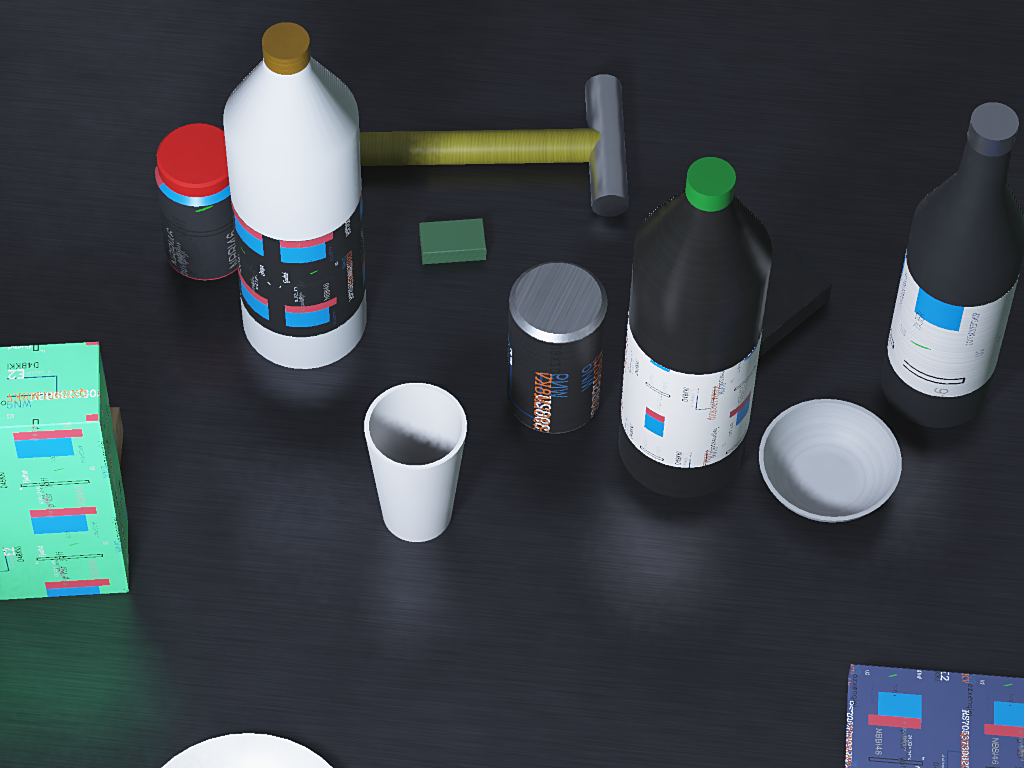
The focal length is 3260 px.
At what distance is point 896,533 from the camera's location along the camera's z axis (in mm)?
2226

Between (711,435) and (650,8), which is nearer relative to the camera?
(711,435)

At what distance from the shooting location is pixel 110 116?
7.906 feet

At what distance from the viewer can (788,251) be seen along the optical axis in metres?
2.327

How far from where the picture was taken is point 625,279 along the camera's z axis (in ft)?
7.668

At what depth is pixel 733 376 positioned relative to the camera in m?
2.124

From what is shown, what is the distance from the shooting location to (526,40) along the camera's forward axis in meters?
2.454

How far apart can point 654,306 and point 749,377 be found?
0.115 m

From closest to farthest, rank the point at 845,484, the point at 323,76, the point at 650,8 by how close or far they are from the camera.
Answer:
1. the point at 323,76
2. the point at 845,484
3. the point at 650,8

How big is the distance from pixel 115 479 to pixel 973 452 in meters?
0.595

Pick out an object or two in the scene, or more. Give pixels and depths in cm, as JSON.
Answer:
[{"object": "block", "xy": [452, 241], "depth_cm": 233.5}, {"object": "bowl", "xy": [830, 460], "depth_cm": 225.2}]

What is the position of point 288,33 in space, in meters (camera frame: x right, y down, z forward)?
(-0.141, -0.221, 2.057)

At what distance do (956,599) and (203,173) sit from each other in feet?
1.934

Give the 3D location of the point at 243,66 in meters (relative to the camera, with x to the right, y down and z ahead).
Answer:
(-0.201, -0.237, 2.437)

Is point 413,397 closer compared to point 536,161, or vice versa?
point 413,397

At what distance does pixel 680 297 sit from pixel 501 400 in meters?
0.270

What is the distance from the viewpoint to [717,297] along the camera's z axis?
80.34 inches

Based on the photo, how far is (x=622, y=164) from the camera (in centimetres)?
236.6
